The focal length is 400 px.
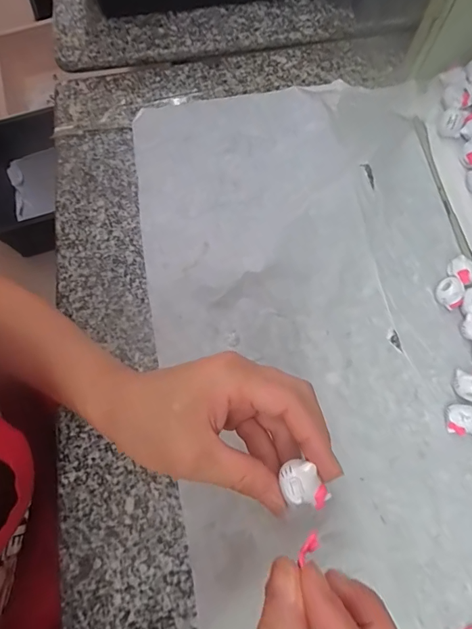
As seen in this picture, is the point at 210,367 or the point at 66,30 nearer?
the point at 210,367

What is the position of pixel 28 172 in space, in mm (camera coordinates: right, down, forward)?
(-689, -476, 1260)

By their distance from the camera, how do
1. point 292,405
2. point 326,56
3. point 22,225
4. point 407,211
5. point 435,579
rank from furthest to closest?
point 22,225
point 326,56
point 407,211
point 435,579
point 292,405

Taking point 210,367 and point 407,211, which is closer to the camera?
point 210,367

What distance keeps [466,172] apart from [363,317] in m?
0.17

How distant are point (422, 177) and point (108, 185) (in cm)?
32.3

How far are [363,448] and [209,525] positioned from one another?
135 millimetres

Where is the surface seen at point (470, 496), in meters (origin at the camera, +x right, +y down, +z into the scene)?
(0.182, 0.138, 0.326)

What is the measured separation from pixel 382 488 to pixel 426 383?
9.3 centimetres

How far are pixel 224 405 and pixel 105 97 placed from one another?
1.288 feet

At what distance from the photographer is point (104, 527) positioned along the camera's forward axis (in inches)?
13.00

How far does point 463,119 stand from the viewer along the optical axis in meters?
0.36

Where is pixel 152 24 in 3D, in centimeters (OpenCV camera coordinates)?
(-10.1, -35.2, 44.1)

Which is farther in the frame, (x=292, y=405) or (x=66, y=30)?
(x=66, y=30)

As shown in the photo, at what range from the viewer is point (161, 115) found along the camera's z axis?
0.42 m

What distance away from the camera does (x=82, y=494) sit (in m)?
0.34

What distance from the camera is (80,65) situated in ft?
1.44

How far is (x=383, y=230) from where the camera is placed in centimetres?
37.6

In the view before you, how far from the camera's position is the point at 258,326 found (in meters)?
0.36

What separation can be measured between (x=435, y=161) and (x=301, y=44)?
214 millimetres

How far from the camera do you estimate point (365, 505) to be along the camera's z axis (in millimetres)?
326

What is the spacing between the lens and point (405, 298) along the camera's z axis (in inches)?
14.36

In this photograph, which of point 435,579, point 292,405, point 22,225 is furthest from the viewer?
point 22,225
